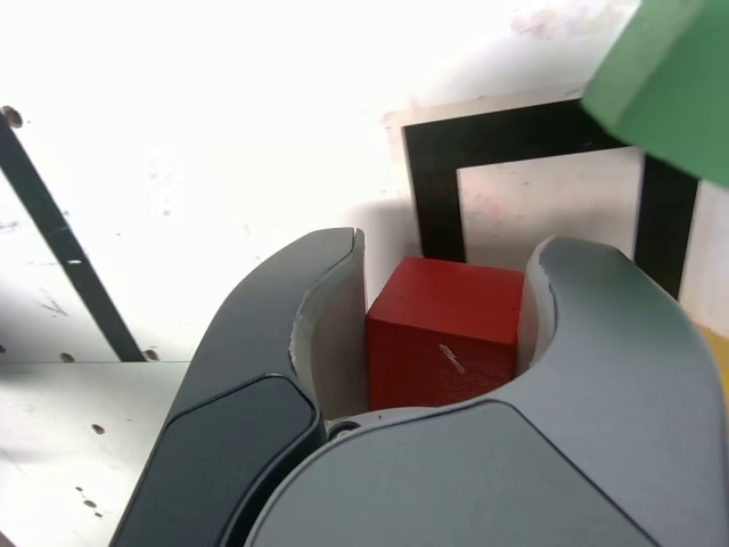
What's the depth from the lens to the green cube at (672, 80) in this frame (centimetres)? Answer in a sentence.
The green cube at (672, 80) lies at roughly 10.3 cm from the camera.
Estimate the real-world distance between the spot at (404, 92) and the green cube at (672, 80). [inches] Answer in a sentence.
The spot at (404, 92) and the green cube at (672, 80) sit about 3.1 in from each other.
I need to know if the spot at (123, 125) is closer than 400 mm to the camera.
Yes
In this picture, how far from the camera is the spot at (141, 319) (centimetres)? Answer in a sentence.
In camera coordinates, the spot at (141, 319) has a depth of 24.2 cm.
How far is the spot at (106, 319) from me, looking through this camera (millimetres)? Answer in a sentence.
The z-distance from the camera to the spot at (106, 319) is 248 mm.
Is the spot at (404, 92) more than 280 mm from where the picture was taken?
No
